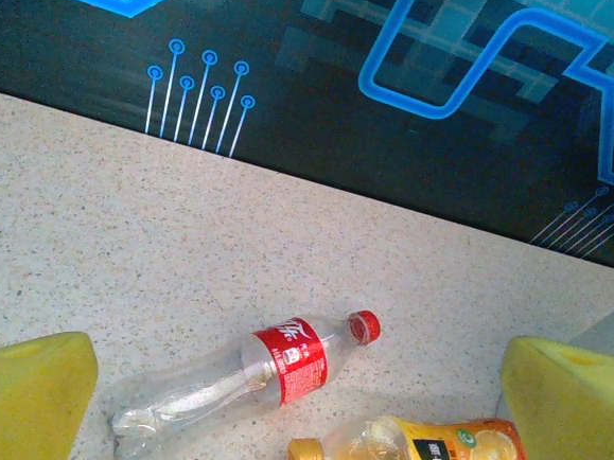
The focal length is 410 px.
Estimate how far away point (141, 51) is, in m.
0.45
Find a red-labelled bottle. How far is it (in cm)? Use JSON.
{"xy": [264, 370], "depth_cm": 30.6}
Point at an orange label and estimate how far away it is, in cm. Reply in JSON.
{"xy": [484, 439], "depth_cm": 32.8}
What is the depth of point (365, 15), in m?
0.43
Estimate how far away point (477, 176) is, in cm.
57.3
